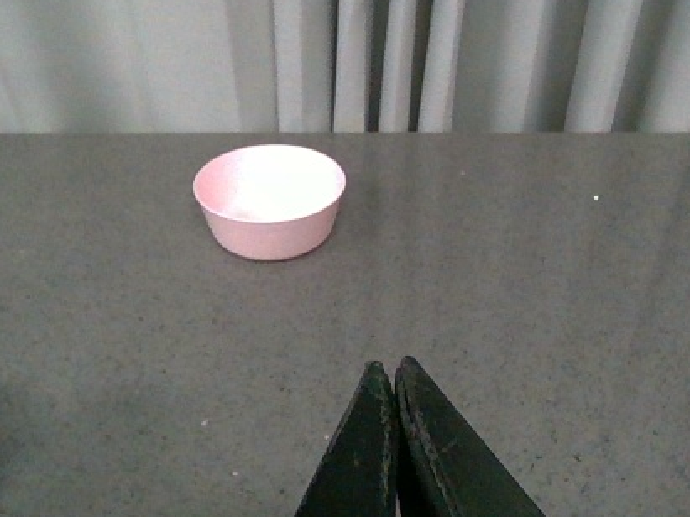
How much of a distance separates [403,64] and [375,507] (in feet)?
2.108

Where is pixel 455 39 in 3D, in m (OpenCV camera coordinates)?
(0.109, -0.217, 0.652)

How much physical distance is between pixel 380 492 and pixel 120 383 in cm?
37.7

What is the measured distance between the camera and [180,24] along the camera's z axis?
2.132ft

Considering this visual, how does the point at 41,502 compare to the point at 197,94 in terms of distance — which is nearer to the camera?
the point at 41,502

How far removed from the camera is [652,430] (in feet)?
1.280

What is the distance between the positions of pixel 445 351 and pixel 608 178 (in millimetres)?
309

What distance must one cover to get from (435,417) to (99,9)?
670mm

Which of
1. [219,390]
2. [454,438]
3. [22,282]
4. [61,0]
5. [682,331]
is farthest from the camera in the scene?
[61,0]

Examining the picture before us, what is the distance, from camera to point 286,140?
713 mm

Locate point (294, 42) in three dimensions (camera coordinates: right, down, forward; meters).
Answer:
(-0.050, -0.214, 0.653)

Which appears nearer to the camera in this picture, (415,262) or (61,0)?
(415,262)

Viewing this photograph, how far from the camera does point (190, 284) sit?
49.9cm

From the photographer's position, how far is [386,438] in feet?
0.264

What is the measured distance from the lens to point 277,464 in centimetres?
36.8

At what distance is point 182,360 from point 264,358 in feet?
0.174

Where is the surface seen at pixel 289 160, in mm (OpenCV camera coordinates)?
(-50, -88, 595)

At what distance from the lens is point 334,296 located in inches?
19.25

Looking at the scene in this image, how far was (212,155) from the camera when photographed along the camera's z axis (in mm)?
680

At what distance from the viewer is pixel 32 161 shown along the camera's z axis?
66.6 cm

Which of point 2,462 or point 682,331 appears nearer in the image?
point 2,462

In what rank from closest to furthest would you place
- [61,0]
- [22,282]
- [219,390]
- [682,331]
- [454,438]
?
[454,438] → [219,390] → [682,331] → [22,282] → [61,0]

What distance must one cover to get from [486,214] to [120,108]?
1.339ft
